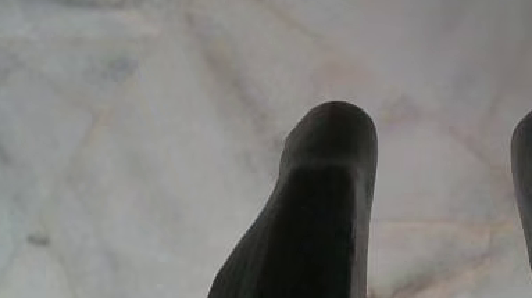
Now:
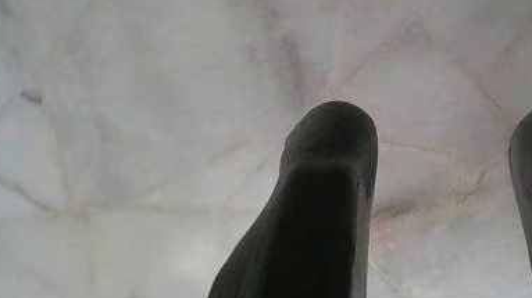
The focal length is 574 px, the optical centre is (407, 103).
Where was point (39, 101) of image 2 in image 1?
[46, 243]
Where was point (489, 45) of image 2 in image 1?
[473, 108]
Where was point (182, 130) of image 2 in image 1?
[191, 246]
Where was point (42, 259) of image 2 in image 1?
out of view
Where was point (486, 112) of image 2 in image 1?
[484, 173]
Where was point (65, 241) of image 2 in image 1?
out of view
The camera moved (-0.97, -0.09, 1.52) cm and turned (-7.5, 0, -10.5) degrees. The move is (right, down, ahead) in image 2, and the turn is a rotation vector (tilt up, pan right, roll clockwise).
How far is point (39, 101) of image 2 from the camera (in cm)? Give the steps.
In image 1: (46, 243)
Lens distortion: small
Corrected for the turn = (46, 243) rotated by (7.5, 0, 10.5) degrees = (39, 99)
Disparity in y = 99 - 101 = -2 px, too small to triangulate
Estimated depth ≈ 74.1 cm
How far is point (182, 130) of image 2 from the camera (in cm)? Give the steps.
In image 1: (191, 246)
Lens distortion: small
Corrected for the turn = (191, 246) rotated by (7.5, 0, 10.5) degrees = (180, 128)
Disparity in x = 180 - 182 = -2 px, too small to triangulate
Estimated depth ≈ 70.2 cm
